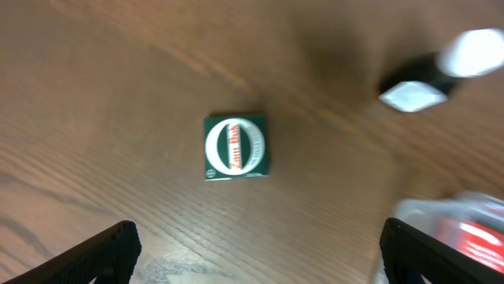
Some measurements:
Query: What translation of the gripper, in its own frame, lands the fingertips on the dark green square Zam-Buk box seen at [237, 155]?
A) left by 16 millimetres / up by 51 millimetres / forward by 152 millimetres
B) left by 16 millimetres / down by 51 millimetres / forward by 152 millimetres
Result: B
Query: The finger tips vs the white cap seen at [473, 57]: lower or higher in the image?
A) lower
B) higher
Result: A
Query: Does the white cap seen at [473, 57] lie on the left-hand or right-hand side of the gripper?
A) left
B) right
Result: B
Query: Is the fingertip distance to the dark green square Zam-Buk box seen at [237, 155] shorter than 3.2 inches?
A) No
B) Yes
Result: A
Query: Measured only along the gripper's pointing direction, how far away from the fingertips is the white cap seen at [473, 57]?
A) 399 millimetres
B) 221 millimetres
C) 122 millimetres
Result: C
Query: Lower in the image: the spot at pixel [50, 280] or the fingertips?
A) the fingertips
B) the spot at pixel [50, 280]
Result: B
